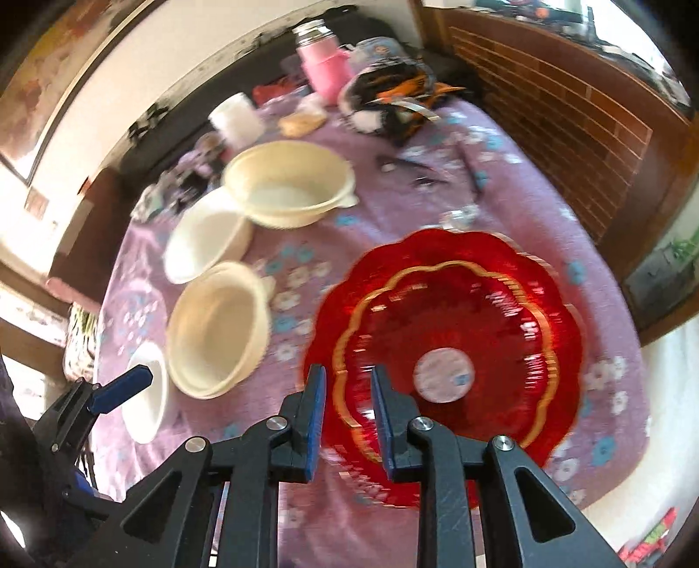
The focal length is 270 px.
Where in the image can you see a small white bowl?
(146, 395)

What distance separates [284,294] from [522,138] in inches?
41.55

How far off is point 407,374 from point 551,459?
132mm

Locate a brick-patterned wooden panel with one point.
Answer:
(558, 109)

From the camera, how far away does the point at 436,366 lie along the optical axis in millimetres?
201

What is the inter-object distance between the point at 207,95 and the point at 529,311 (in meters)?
1.684

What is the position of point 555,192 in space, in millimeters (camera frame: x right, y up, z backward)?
(232, 120, -210)

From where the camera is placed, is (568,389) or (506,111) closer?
(568,389)

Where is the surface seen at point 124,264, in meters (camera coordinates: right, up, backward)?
(-0.577, 0.096, -0.521)

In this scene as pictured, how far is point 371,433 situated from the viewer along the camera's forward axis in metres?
0.178

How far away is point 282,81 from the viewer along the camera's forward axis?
36.66 inches

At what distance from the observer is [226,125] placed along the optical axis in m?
0.417

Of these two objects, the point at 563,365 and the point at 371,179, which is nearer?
the point at 563,365

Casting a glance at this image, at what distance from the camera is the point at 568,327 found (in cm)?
14.1

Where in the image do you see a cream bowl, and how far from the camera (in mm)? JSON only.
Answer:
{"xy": [219, 327], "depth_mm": 299}

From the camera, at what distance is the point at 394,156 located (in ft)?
1.012

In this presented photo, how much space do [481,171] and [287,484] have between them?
0.375 m

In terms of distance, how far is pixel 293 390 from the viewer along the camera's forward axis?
0.777 ft

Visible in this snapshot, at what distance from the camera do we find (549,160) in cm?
64.4

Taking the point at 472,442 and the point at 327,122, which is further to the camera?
the point at 327,122
